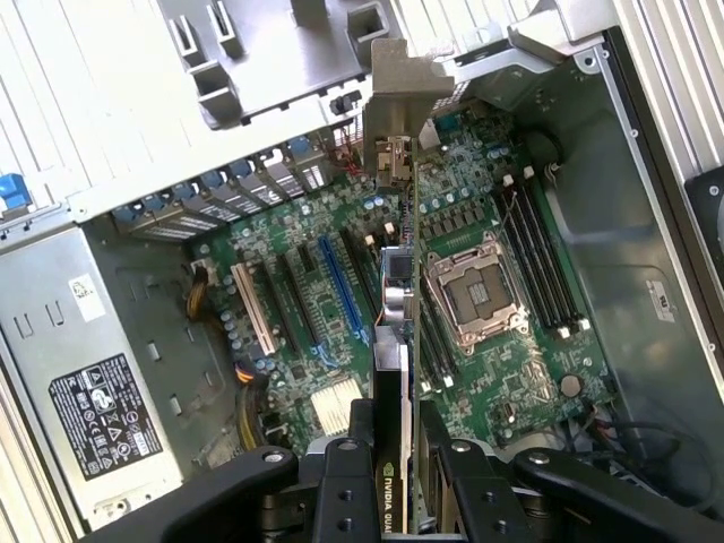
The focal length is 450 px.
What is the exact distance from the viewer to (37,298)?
10.33 inches

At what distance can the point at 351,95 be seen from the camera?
10.17 inches

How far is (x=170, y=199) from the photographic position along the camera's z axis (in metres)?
0.296

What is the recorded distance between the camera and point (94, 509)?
0.882ft

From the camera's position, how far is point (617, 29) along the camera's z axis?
0.854 feet

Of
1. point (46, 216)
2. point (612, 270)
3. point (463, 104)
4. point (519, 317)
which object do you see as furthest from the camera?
point (519, 317)

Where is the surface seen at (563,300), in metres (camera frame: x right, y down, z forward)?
(0.186, 0.022, 0.412)

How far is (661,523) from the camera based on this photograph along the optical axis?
0.271 ft

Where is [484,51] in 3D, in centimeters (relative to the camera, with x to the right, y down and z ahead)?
(7.6, -14.0, 27.7)

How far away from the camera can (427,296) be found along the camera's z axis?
409 mm

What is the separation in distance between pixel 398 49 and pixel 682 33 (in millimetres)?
457

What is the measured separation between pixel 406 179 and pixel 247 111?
31.8 cm

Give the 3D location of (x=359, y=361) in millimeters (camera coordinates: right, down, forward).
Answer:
(-3, 79, 413)

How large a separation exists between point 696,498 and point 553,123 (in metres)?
0.314

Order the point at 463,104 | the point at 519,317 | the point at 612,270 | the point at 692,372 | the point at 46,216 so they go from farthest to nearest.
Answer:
the point at 519,317, the point at 463,104, the point at 612,270, the point at 692,372, the point at 46,216

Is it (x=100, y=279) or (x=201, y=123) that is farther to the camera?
(x=201, y=123)

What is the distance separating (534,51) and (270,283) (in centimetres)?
27.0

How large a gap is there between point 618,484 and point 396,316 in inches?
3.34

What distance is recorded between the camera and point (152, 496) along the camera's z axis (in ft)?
0.890

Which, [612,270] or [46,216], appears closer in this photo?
[46,216]

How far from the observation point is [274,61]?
421mm

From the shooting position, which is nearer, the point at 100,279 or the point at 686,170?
the point at 100,279

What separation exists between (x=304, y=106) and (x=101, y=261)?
0.507 feet
